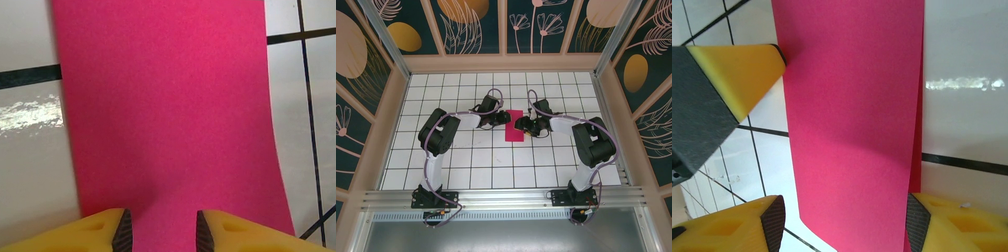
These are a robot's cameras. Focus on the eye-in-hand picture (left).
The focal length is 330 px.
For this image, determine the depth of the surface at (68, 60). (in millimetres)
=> 86 mm
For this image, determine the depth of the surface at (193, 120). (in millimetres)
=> 117 mm
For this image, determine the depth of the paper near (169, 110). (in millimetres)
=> 110 mm
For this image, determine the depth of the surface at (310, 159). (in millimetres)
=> 175 mm
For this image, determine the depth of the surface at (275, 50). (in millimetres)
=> 150 mm
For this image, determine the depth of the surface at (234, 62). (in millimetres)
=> 130 mm
